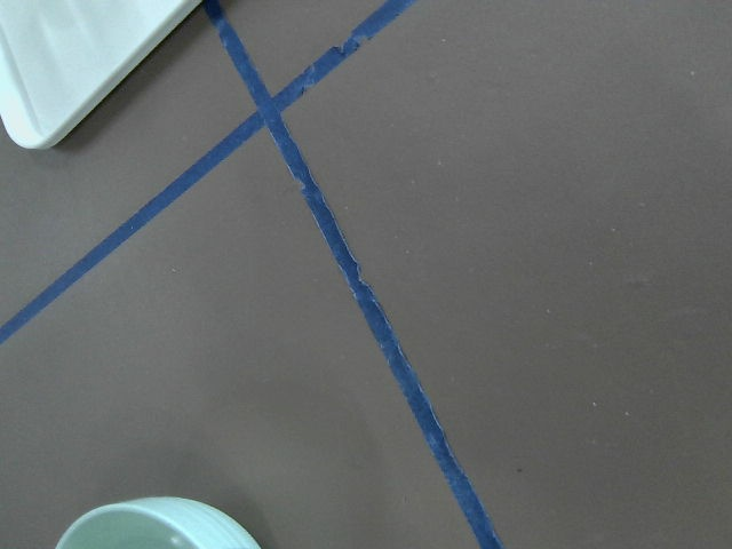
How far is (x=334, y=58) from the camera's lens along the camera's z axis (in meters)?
0.266

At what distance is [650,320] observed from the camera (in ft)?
0.686

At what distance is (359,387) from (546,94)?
158mm

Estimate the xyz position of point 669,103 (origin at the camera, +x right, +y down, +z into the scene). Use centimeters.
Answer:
(11.9, -6.6, 20.7)

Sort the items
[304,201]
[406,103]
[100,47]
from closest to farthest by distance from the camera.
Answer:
[406,103] → [304,201] → [100,47]

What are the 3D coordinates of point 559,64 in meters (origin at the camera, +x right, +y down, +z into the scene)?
(0.081, -0.088, 0.223)

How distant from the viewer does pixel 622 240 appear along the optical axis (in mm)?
213

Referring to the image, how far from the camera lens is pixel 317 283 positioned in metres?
0.269

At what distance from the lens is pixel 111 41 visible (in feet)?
1.073

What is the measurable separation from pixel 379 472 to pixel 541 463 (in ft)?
0.249

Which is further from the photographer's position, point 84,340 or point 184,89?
point 84,340

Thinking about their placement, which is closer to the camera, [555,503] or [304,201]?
[555,503]

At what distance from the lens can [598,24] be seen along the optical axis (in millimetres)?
218

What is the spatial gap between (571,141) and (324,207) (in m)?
0.119

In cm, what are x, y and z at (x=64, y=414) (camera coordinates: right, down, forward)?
(-19.8, 9.3, 34.4)

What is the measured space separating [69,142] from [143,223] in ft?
0.281

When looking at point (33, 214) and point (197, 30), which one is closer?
point (197, 30)

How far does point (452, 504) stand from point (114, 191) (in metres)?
0.265

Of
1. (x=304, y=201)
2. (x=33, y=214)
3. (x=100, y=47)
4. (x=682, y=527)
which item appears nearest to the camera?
(x=682, y=527)

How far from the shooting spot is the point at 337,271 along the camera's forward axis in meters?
0.265

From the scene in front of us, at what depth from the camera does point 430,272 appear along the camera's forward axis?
0.245 metres

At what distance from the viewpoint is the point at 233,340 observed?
0.290 meters

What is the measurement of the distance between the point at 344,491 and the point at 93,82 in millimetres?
288
